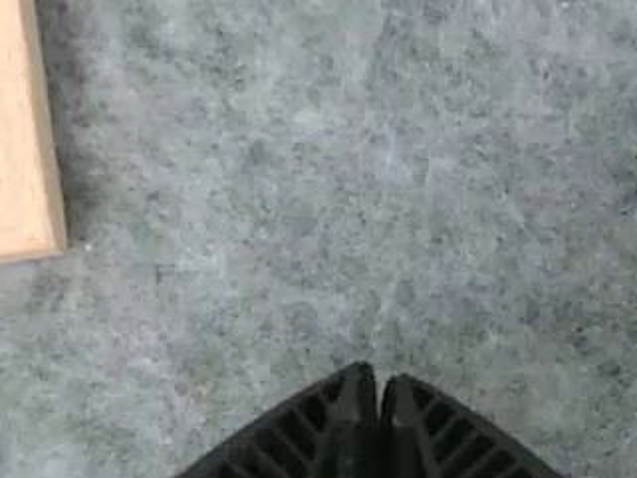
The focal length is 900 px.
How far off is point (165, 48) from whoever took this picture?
About 139 mm.

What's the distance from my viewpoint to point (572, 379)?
About 139 mm.

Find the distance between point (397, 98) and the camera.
About 141 mm.

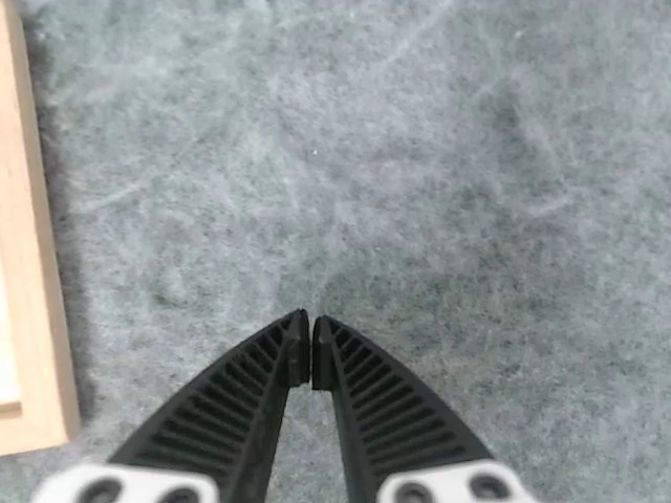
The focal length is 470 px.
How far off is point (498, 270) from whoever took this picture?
About 149 mm.

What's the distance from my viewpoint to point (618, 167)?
About 152 mm.

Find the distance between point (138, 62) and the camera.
About 141 mm.

